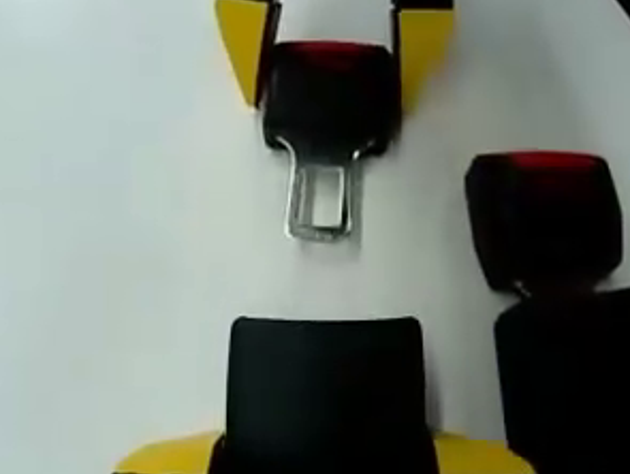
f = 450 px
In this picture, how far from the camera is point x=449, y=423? 13.4 cm.
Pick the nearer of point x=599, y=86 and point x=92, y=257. Point x=92, y=257.
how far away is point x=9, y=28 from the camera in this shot 25.8 cm.
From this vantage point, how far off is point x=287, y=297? 15.7 cm.
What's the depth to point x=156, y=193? 18.0 cm.
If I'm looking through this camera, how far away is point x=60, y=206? 18.1 cm.
